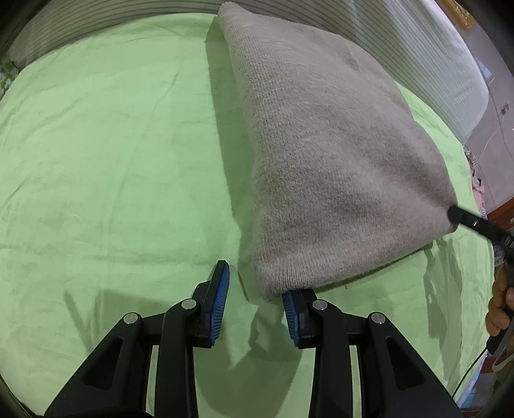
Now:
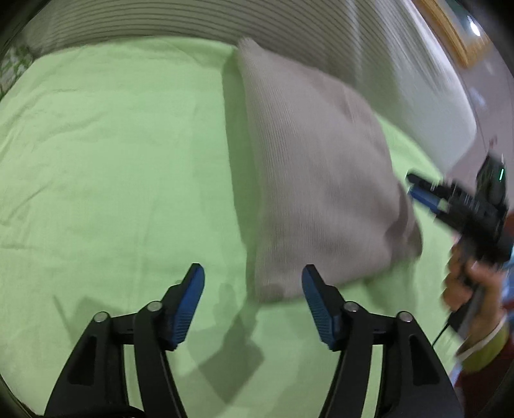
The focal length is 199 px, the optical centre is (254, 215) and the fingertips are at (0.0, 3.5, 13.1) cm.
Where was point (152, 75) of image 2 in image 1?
[129, 55]
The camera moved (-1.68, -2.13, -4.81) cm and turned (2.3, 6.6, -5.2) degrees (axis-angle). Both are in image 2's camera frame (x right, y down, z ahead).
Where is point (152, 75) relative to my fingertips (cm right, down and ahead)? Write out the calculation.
Match in image 1: (129, 55)
Lens distortion: too large to triangulate
Estimated depth ≈ 17.4 cm
Right of the camera ≈ -12.5 cm
Down from the camera ≈ -17.2 cm
From the fingertips = (right, down, depth) − fingertips = (-12.5, -17.2, 17.4) − (0.0, 3.5, 13.1) = (-12.5, -20.7, 4.3) cm
Would closing now pinch that exact spot? no
